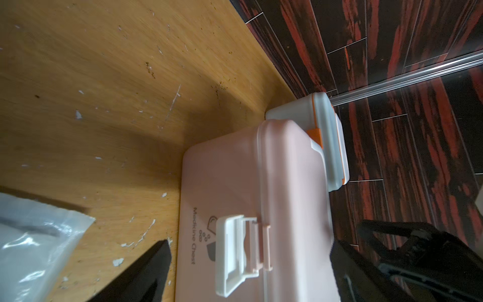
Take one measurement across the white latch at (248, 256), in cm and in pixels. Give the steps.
Physical size ≈ 4.3 cm
Edge pixels: (215, 256), (269, 256)
Apparent size = 269 - 215 = 54 px
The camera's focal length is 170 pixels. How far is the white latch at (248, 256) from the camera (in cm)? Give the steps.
Depth = focal length · physical size / apparent size = 170 · 4.3 / 54 = 13.5 cm
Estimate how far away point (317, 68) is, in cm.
61.6
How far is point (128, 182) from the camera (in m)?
0.178
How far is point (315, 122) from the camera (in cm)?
37.7
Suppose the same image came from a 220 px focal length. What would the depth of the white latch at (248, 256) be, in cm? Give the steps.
Depth = focal length · physical size / apparent size = 220 · 4.3 / 54 = 17.5 cm
